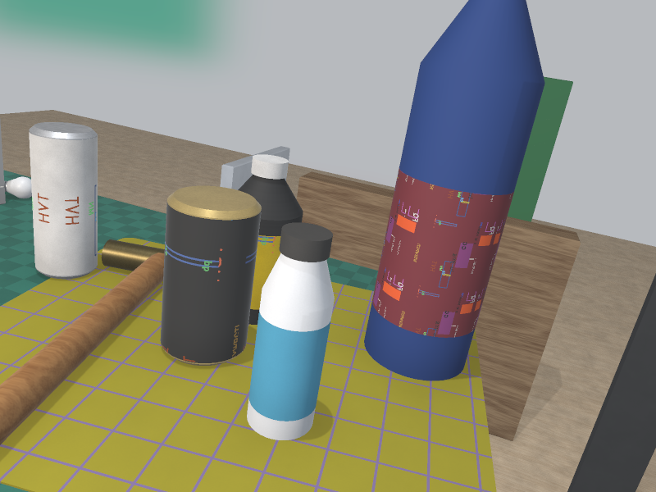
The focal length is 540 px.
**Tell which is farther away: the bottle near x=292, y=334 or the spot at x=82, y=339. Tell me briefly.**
The spot at x=82, y=339, it's more distant.

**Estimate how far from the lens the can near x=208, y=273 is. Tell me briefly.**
366 millimetres from the camera.

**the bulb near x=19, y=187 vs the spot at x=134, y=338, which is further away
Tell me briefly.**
Farther: the bulb near x=19, y=187

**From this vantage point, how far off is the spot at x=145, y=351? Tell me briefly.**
It's roughly 404 millimetres from the lens.

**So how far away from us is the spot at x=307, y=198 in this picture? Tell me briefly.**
Depth: 1790 millimetres.

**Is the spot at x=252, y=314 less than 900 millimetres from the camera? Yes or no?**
yes

